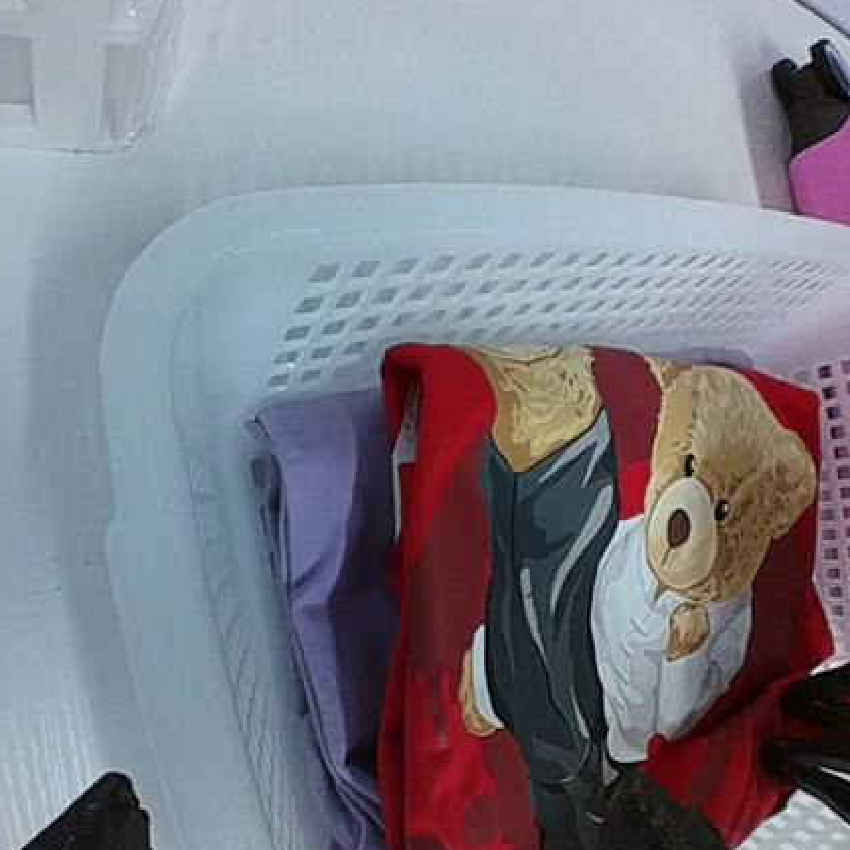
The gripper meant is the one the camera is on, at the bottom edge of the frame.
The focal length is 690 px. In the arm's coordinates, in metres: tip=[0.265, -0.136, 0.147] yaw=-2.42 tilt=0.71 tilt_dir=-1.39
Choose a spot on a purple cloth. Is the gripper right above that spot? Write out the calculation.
Purple cloth: pixel (320, 573)
Spot straight below the gripper: (212, 677)
Offset right in the picture ~ 0.026 m
Offset up in the picture ~ 0.036 m
Picture right, in the arm's axes = (cos(yaw), sin(yaw)) = (cos(-2.42), sin(-2.42)) = (-0.751, -0.661)
Picture up, in the arm's axes = (-sin(yaw), cos(yaw)) = (0.661, -0.751)
Move = offset right * picture right + offset up * picture up = 0.026 * (-0.751, -0.661) + 0.036 * (0.661, -0.751) = (0.004, -0.044) m
Goal = tip + move = (0.265, -0.136) + (0.004, -0.044) = (0.269, -0.180) m
Length of the move = sqrt(0.004**2 + (-0.044)**2) = 0.044 m
Lined up (within 0.02 m)? 0.044 >= 0.02, so no
